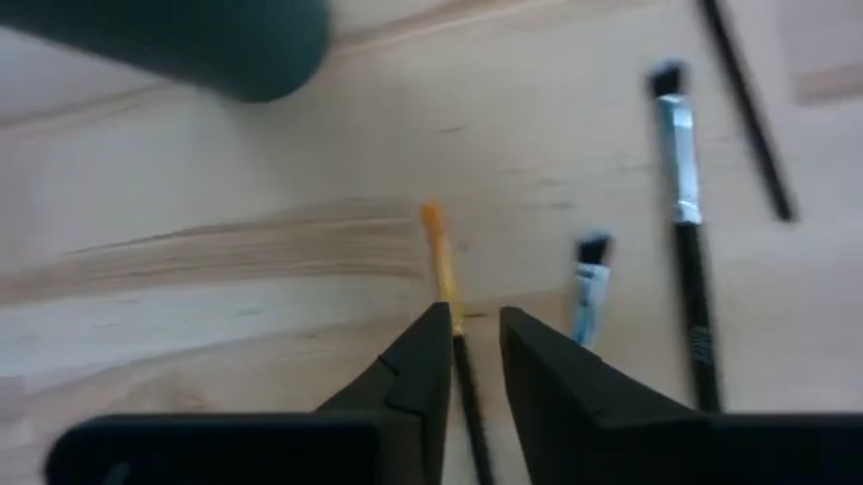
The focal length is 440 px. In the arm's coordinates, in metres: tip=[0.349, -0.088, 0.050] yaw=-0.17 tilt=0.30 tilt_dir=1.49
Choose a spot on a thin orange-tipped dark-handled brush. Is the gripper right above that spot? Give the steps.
Thin orange-tipped dark-handled brush: at (442, 275)
Going straight down, the gripper lands at: (468, 295)
Offset right in the image ≈ -0.009 m
Offset up in the image ≈ 0.007 m
Image right, in the arm's axes = (cos(yaw), sin(yaw)) = (cos(-0.17), sin(-0.17)) = (0.986, -0.169)
Image up, in the arm's axes = (-sin(yaw), cos(yaw)) = (0.169, 0.986)
Move = offset right × image right + offset up × image up = -0.009 × (0.986, -0.169) + 0.007 × (0.169, 0.986) = (-0.008, 0.008) m
Goal = tip + move = (0.349, -0.088) + (-0.008, 0.008) = (0.341, -0.080) m
Distance to move = √((-0.008)² + 0.008²) = 0.011 m
Lined up (within 0.02 m)? 0.011 < 0.02, so yes
